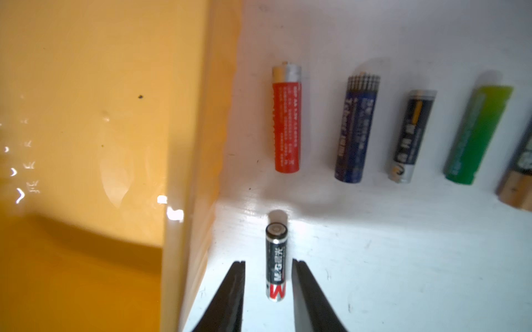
### The black battery seen at (276, 264) width? Measure in cm. Leave out the unit.
1.2

### Compute the depth of the red battery seen at (286, 126) in camera coordinates. Measure in cm. Leave out the unit.
8.8

### Tell me the distance from the viewpoint to the black battery seen at (276, 264). Measure in cm. Leave out the unit.
11.1

### How far does the black battery seen at (276, 264) extend at its longest? Measure in cm. Leave out the unit.
4.7

